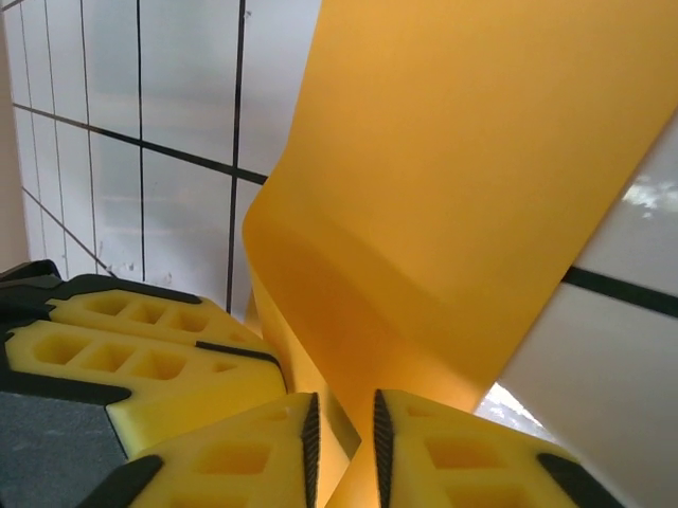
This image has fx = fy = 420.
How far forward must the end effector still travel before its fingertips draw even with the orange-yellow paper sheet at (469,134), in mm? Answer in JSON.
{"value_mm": 30}
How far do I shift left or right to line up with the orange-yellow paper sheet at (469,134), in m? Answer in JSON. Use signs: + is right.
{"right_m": 0.028}
